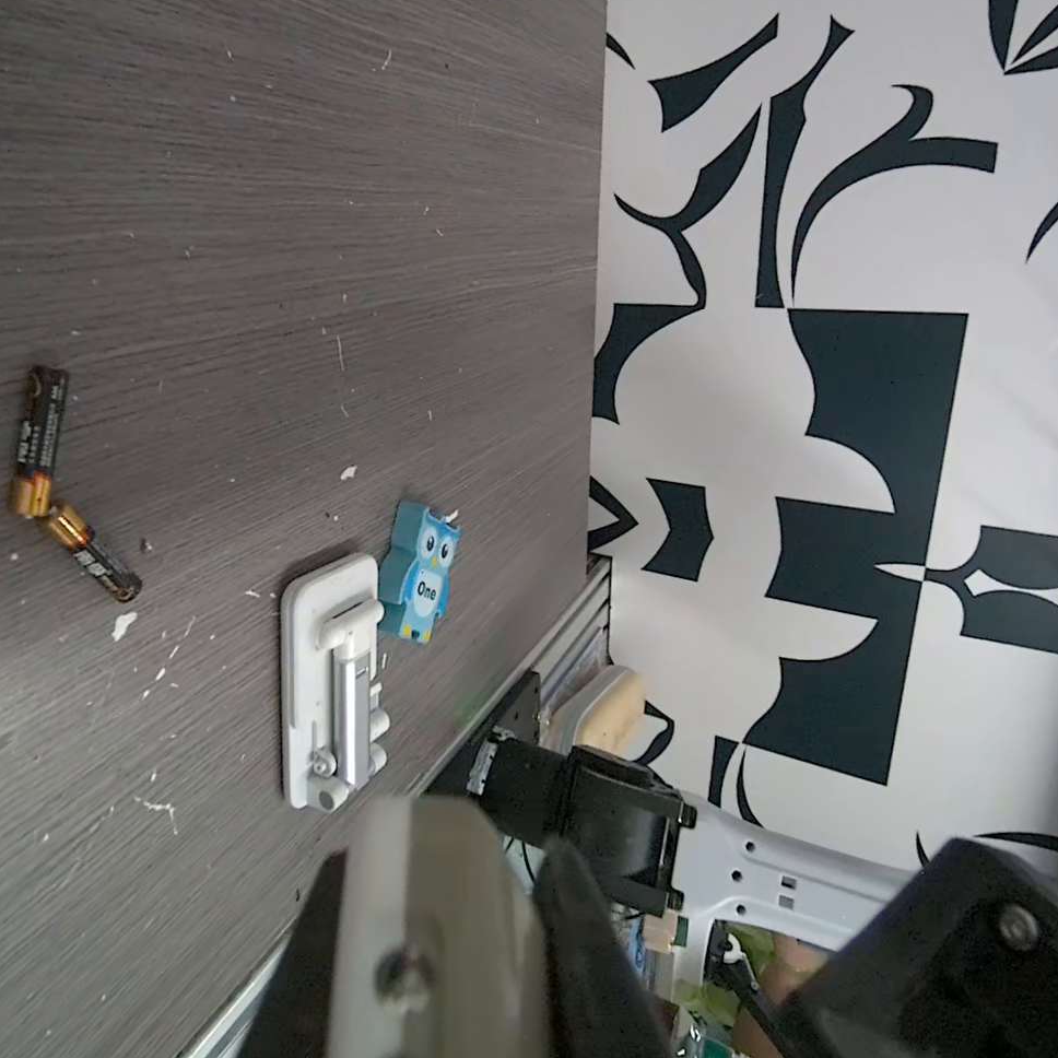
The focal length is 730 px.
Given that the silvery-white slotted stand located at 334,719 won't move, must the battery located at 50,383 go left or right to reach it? right
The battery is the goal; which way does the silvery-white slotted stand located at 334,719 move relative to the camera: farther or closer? closer
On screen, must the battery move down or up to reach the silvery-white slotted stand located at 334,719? down
